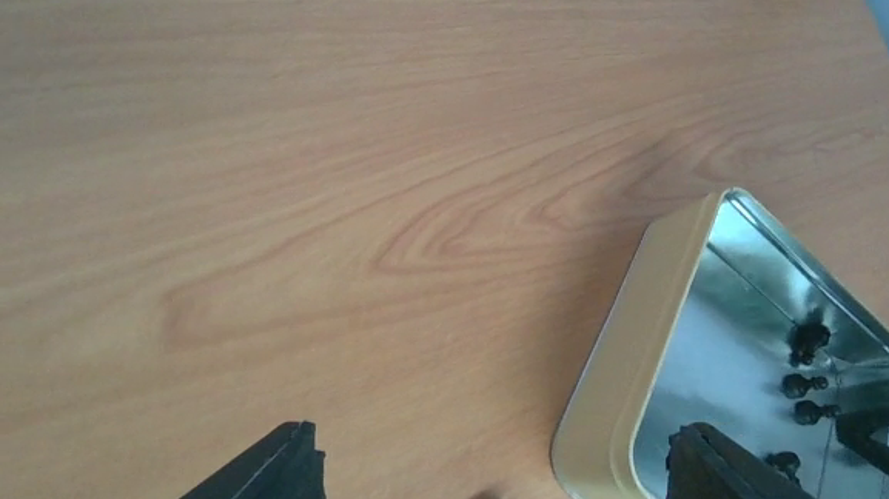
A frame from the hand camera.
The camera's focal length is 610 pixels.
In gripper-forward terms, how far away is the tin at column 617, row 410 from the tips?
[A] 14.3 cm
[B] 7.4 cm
[A]
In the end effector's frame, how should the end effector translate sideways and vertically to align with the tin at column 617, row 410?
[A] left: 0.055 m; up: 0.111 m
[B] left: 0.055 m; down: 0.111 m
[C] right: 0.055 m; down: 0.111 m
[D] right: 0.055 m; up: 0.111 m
[C]
